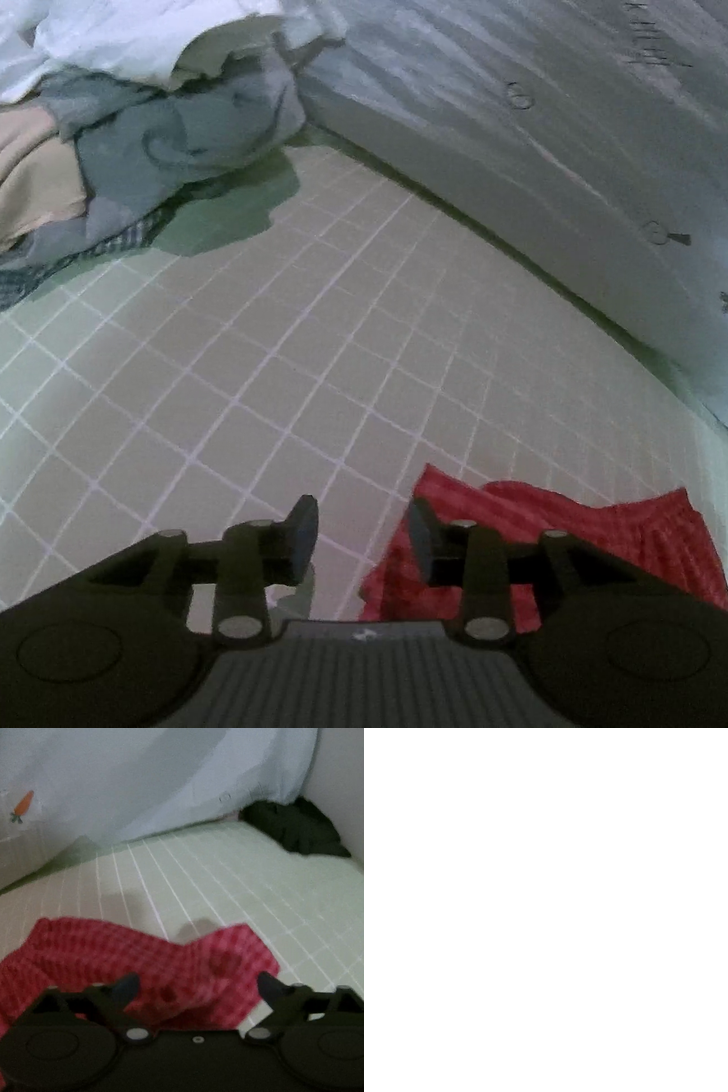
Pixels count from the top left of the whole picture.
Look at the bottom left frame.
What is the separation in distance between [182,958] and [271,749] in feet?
1.816

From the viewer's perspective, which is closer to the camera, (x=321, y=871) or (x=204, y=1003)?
(x=204, y=1003)

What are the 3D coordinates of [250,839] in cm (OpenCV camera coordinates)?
(16.6, -17.5, 47.2)

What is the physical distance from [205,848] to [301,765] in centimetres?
44.5

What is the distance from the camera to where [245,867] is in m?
0.372

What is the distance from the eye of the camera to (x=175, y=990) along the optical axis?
182mm

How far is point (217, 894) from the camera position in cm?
31.2

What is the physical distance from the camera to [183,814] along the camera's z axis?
0.453m

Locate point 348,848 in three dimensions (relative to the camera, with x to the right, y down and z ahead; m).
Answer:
(0.499, -0.199, 0.465)

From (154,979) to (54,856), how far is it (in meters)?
0.355

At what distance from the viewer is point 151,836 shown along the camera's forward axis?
0.482 m

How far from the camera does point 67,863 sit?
407 millimetres

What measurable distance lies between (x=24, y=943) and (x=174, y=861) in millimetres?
295

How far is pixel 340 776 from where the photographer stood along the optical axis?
0.394 metres

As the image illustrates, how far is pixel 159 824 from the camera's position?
44.9 cm

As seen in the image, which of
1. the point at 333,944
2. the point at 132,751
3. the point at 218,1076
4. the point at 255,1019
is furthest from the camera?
the point at 132,751

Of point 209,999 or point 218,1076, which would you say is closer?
point 218,1076
